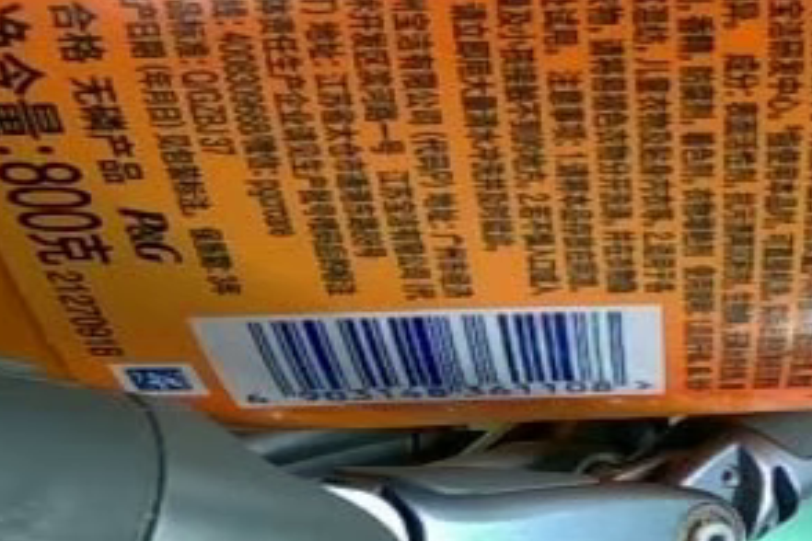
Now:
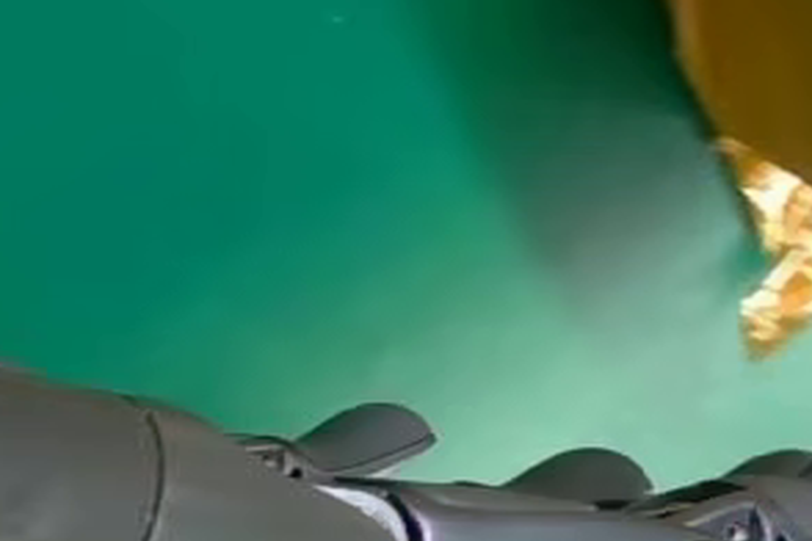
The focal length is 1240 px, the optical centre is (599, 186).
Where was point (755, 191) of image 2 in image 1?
hidden
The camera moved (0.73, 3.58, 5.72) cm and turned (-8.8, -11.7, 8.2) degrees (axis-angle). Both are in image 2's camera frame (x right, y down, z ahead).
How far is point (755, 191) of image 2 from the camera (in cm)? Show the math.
Match in image 1: hidden, so can't triangulate
Depth by eye ≈ 33.6 cm
